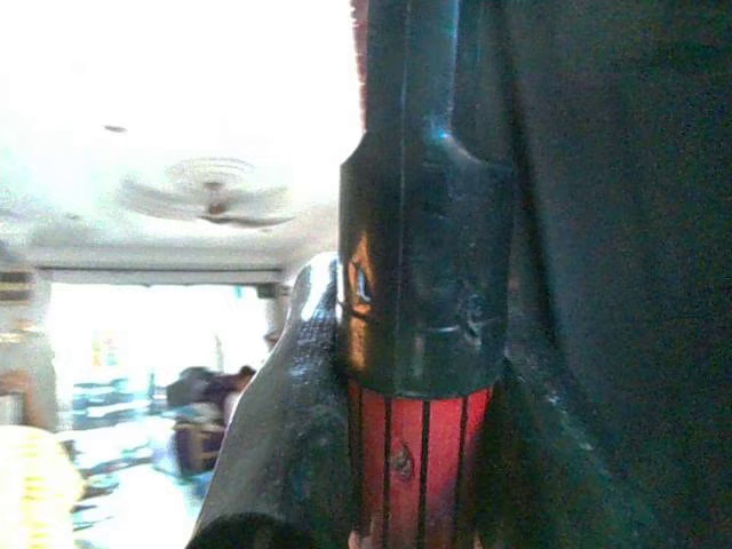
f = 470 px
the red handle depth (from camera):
6.3 centimetres
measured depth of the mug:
Not in frame
